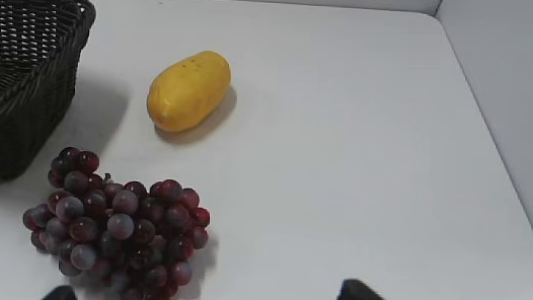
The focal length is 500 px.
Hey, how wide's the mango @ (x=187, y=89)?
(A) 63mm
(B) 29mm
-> (A)
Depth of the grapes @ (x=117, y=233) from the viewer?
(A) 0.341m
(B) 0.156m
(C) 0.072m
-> (A)
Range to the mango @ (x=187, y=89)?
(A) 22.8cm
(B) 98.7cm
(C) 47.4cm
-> (C)
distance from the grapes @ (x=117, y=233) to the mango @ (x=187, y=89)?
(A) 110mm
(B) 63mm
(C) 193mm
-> (C)
